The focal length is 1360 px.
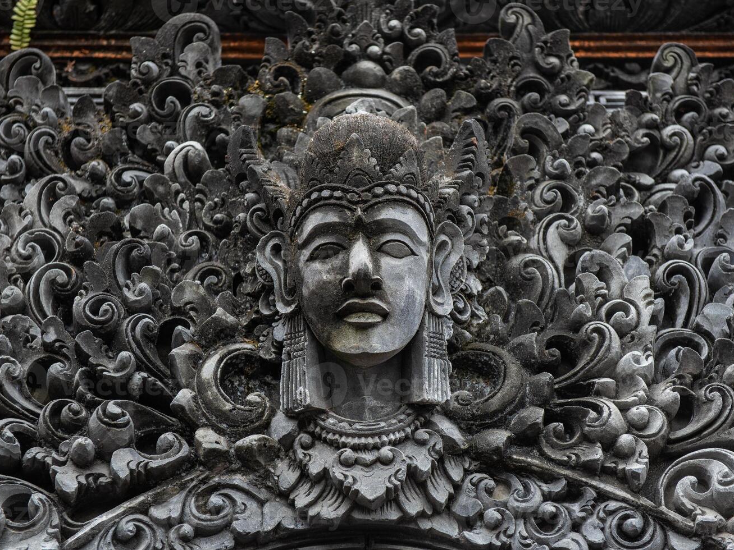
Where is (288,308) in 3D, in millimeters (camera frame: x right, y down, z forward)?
(-351, 150, 6116)

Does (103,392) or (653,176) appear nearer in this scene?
(103,392)

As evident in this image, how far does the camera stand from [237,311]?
6408 mm

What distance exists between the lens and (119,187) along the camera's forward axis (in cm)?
692

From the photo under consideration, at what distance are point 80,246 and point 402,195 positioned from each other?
1.65 m

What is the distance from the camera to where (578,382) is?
616cm

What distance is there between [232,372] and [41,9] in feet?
10.4

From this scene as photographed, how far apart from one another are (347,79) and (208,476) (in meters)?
2.45

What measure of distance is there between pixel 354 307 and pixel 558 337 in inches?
42.6

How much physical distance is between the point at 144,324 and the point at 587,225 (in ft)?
7.37

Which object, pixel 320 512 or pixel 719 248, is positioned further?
pixel 719 248

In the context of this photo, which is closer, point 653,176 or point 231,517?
point 231,517

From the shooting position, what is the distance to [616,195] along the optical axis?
7032mm

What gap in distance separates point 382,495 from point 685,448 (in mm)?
1395

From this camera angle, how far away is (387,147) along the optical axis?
6137 mm

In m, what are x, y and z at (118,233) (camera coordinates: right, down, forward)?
(-1.24, -0.21, 6.80)

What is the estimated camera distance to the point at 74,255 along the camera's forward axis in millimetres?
6604

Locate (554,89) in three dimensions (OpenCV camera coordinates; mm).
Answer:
(1019, -1009, 7394)

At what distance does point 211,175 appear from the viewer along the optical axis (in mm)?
6857

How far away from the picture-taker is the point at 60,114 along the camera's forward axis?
24.1 feet

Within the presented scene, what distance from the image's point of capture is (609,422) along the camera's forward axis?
232 inches
